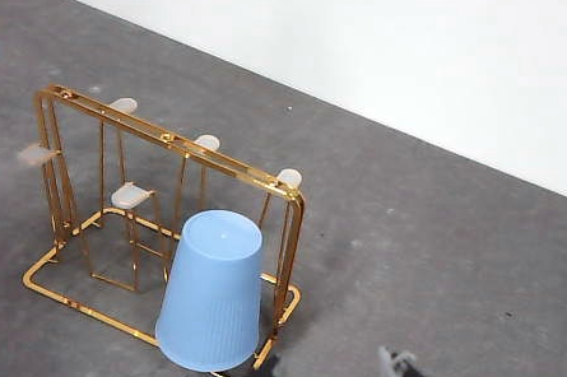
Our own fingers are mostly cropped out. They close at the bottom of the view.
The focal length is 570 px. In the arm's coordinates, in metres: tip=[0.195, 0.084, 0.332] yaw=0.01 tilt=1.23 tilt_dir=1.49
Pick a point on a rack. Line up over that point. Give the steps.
Rack: pixel (170, 139)
Where the gripper would land: below the picture
Gap right in the picture ≈ -0.098 m
Gap up in the picture ≈ 0.293 m
Picture right, in the arm's axes = (cos(yaw), sin(yaw)) = (cos(0.01), sin(0.01)) = (1.000, 0.010)
Picture up, in the arm's axes = (-sin(yaw), cos(yaw)) = (-0.010, 1.000)
Move = gap right · picture right + gap up · picture up = -0.098 · (1.000, 0.010) + 0.293 · (-0.010, 1.000) = (-0.101, 0.292) m
Goal = tip + move = (0.195, 0.084) + (-0.101, 0.292) = (0.094, 0.376) m
Length of the move = √((-0.101)² + 0.292²) = 0.309 m
Lined up before the move (within 0.02 m)? 0.309 ≥ 0.02, so no
